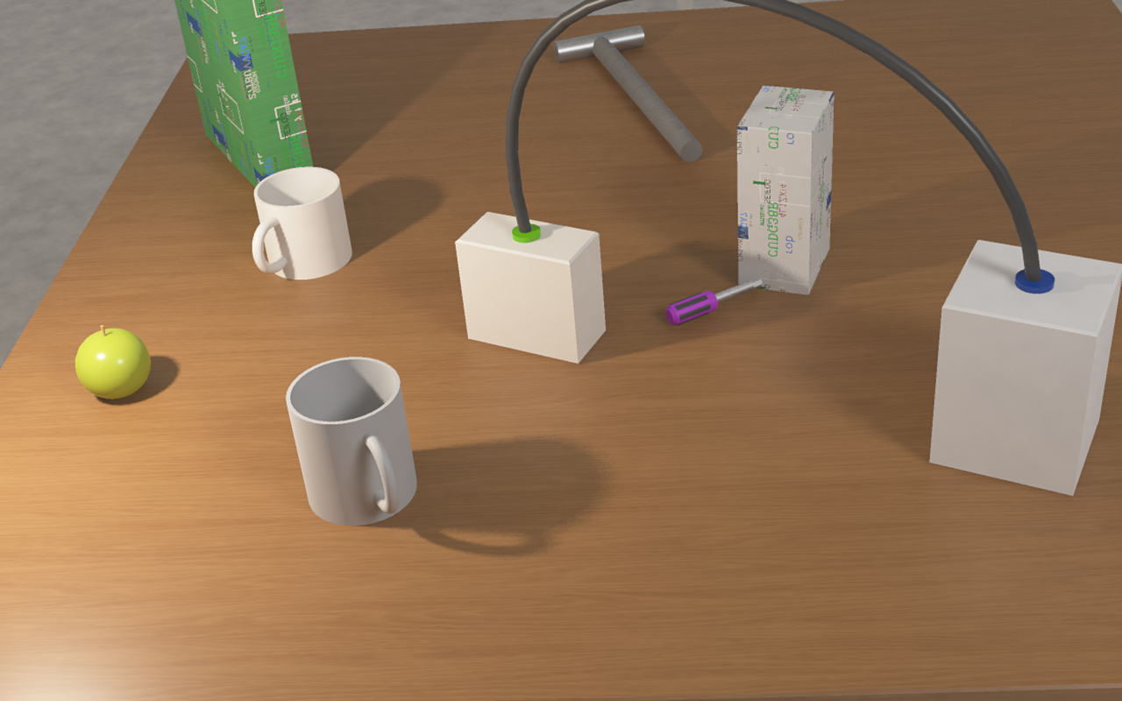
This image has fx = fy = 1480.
**Nearer to camera: the hammer located at (631, 81), or the box located at (784, 187)?**
The box

**Estimate how far from the lens the point at (268, 34) is. Roughly is fine. Write numbers in words.**
One hundred forty-nine centimetres

**Measured from the camera, is the point at (329, 178) farther than the point at (474, 75)? Return a boolean.**
False

**What depth would a depth sensor at the camera report for the mug located at (303, 227)? Roughly is fine. Write numbers in words.**
One hundred forty-one centimetres

**Report the point-to-point distance between the hammer located at (631, 81) and the box located at (784, 187). Roughly is fine. Write numbers in words.**
Forty-six centimetres

**When you look at this picture and think about how far things are from the camera, which would you say is nearer, the point at (1106, 109) or the point at (808, 561)?**
The point at (808, 561)

**Estimate how far from the lens the point at (1090, 384) is. Roughly is fine. Write numbers in words.**
One hundred four centimetres

